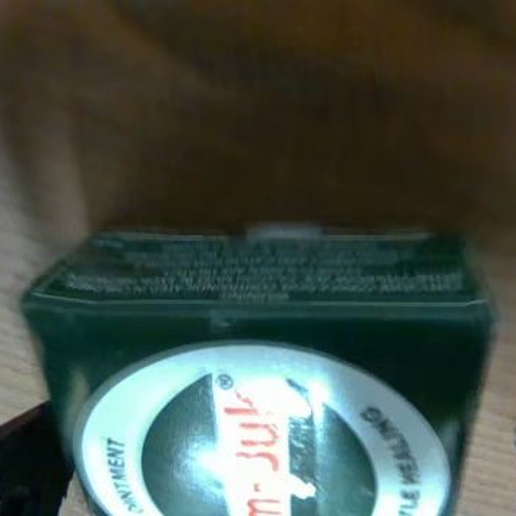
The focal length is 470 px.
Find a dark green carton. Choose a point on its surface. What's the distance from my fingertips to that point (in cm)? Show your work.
Where the fingertips would meet: pixel (282, 423), depth: about 9.5 cm
Dark green carton: pixel (264, 359), depth: about 5.8 cm
Ahead = object depth - fingertip depth = 5.8 - 9.5 = -3.7 cm
Right of the fingertips: about -0.2 cm
Down from the fingertips: about -2.1 cm
Total distance = sqrt(ahead^2 + right^2 + down^2) = sqrt((-3.7)^2 + (-0.2)^2 + (-2.1)^2) = 4.3 cm
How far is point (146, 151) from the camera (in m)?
0.07
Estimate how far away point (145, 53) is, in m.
0.07
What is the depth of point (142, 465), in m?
0.07
